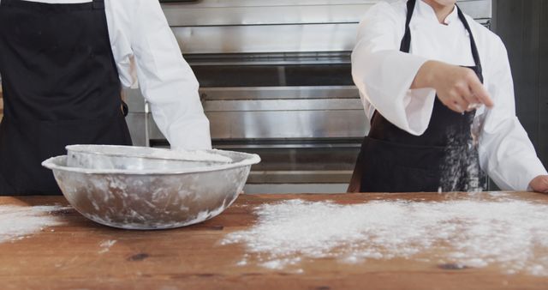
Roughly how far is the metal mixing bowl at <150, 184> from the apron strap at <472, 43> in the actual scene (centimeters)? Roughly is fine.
~134 cm

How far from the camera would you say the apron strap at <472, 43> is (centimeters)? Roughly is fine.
~247 cm

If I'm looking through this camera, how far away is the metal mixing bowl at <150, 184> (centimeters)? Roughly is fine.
~148 cm

